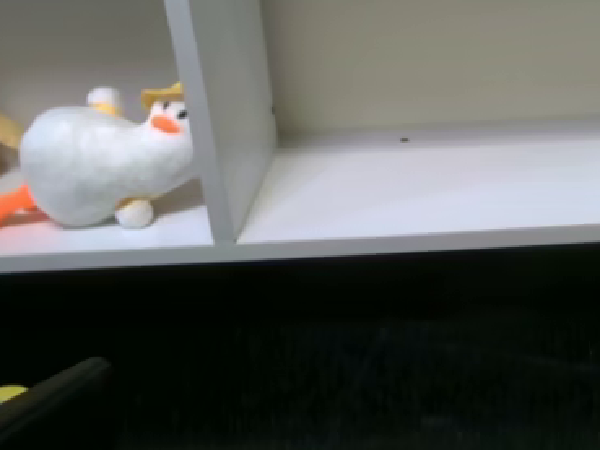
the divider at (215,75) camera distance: 29.9 centimeters
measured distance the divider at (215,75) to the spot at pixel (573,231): 22.2 centimeters
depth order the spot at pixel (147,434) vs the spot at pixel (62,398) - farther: The spot at pixel (147,434)
